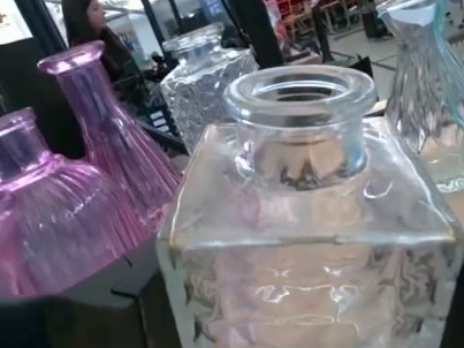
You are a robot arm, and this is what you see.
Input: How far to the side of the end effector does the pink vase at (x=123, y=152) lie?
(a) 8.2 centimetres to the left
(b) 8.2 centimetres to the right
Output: (a)
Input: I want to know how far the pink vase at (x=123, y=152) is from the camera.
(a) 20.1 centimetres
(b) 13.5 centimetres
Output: (a)
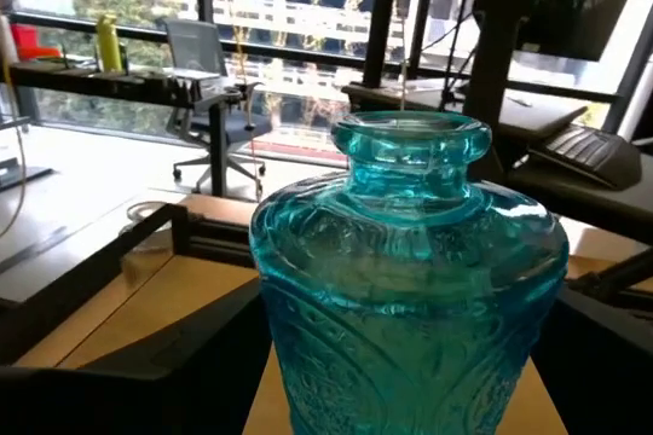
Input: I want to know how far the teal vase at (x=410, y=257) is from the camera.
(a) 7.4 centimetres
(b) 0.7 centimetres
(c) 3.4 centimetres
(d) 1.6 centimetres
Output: (a)
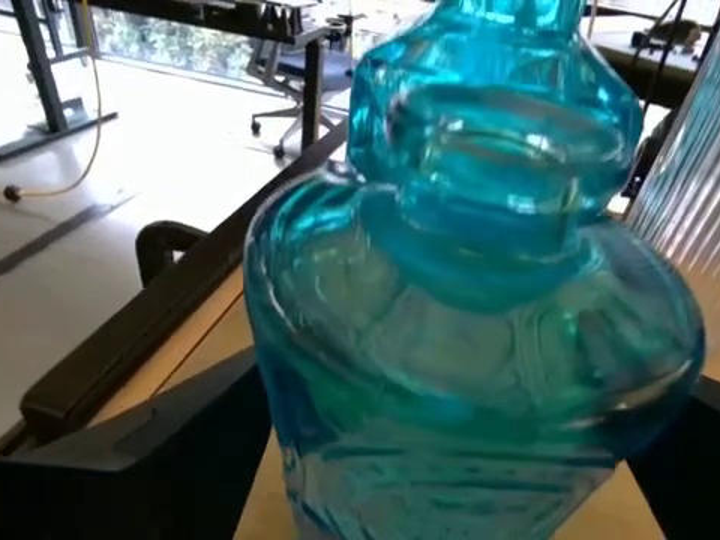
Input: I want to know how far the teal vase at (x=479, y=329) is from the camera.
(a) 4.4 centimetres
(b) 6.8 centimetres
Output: (b)
